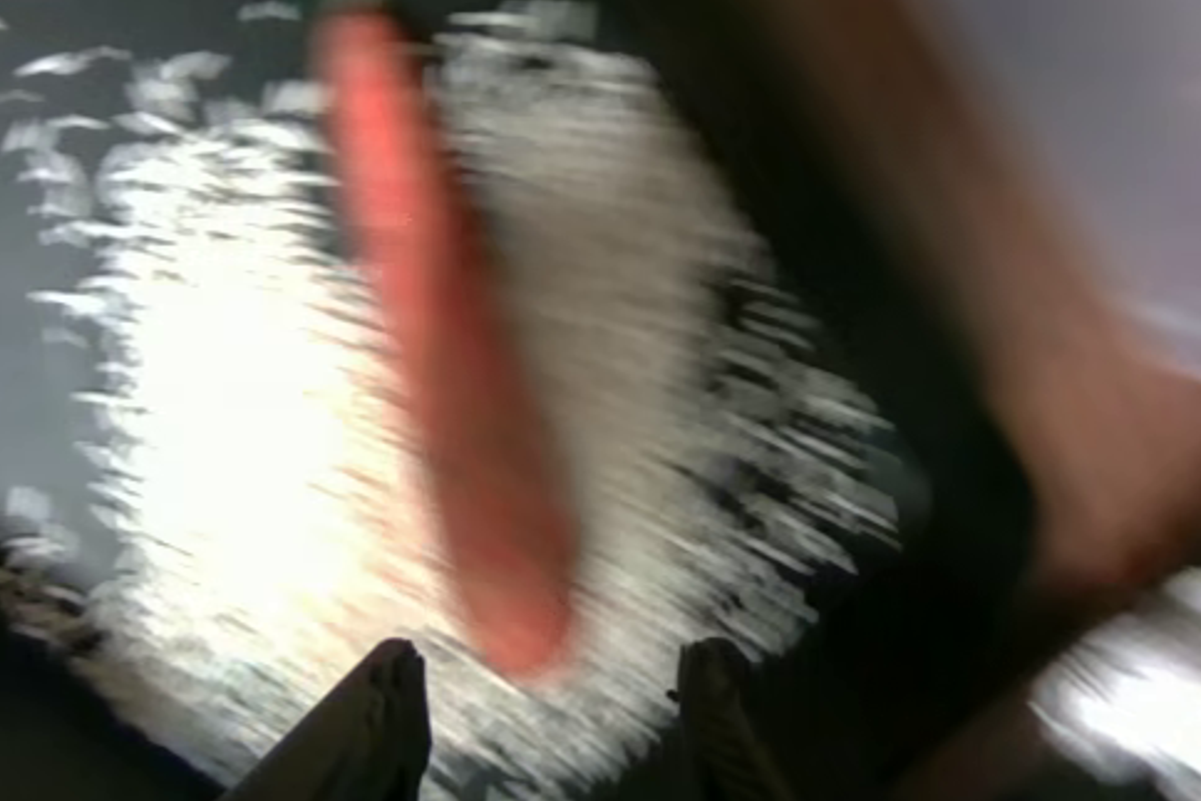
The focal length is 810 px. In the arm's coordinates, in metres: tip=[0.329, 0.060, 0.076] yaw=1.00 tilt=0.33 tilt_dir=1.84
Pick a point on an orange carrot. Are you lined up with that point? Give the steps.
Orange carrot: at (509, 534)
Going straight down, the gripper lands at: (473, 518)
Error right in the picture ~ 0.007 m
Error up in the picture ~ -0.004 m
Picture right, in the arm's axes = (cos(yaw), sin(yaw)) = (cos(1.00), sin(1.00)) = (0.540, 0.841)
Picture up, in the arm's axes = (-sin(yaw), cos(yaw)) = (-0.841, 0.540)
Move = error right * picture right + error up * picture up = 0.007 * (0.540, 0.841) + (-0.004) * (-0.841, 0.540) = (0.007, 0.004) m
Target = tip + move = (0.329, 0.060) + (0.007, 0.004) = (0.336, 0.064) m
Length of the move = sqrt(0.007**2 + 0.004**2) = 0.008 m
Lined up (within 0.02 m)? 0.008 < 0.02, so yes
